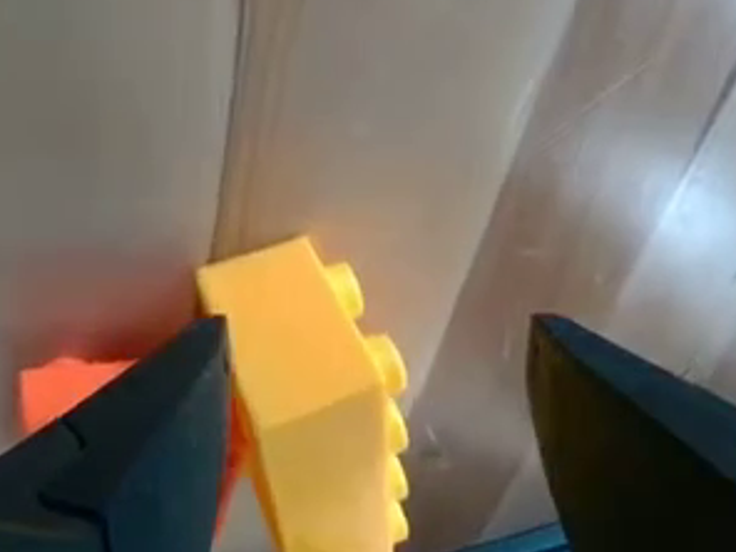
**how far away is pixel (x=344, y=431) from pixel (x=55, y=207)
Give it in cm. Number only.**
5.1

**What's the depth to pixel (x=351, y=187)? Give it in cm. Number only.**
12.6

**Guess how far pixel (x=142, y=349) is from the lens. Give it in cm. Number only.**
13.3

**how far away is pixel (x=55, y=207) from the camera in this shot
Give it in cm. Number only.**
10.6

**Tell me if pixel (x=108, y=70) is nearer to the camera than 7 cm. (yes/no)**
no

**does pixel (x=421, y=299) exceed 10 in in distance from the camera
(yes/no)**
no

